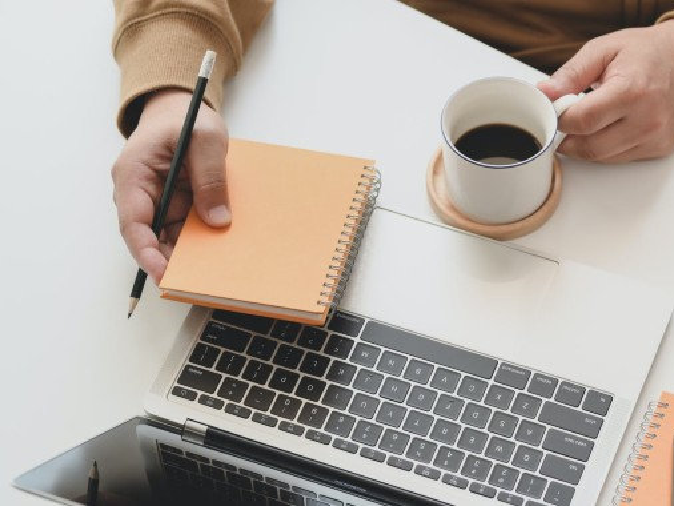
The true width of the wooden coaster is 8.5 centimeters.
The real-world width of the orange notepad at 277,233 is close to 11.9 centimeters.
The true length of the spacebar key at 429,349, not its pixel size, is 9.0 centimeters.
